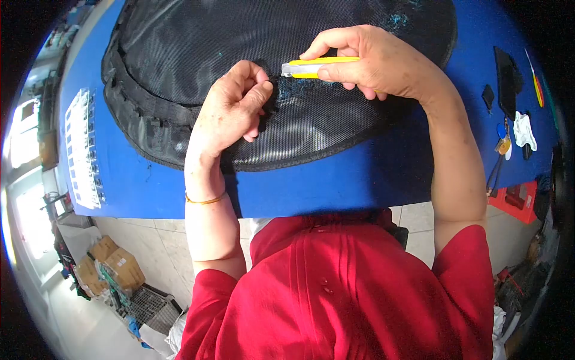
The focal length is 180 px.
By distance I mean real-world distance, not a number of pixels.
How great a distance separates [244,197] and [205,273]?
0.147 meters

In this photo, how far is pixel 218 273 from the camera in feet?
0.847

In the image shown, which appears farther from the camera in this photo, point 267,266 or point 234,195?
point 234,195

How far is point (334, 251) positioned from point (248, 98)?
20.2cm

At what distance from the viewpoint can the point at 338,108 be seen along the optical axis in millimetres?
220

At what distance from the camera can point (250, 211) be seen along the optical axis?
11.74 inches

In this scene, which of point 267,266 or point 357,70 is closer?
point 357,70

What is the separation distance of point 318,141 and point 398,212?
0.956 metres

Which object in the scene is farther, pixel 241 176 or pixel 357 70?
pixel 241 176

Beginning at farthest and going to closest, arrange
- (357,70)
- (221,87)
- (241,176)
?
1. (241,176)
2. (221,87)
3. (357,70)

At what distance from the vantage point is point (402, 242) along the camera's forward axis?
37.1 centimetres

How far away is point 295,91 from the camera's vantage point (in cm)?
22.1

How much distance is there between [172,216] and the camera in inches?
13.15

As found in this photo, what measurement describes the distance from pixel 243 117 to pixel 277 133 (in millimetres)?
71

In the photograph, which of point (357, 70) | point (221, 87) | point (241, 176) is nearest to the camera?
point (357, 70)

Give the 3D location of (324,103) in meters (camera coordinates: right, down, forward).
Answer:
(0.052, -0.111, 0.220)

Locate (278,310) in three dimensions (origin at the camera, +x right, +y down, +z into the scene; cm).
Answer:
(-0.7, 12.7, 16.0)

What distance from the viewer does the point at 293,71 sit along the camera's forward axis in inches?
7.93

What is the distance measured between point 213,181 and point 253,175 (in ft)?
0.209

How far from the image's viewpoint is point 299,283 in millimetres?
173

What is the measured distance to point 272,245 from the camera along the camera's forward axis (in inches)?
14.12

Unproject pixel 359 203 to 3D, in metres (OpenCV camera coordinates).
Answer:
(0.113, 0.023, 0.261)

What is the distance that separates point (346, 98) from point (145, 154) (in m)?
0.387
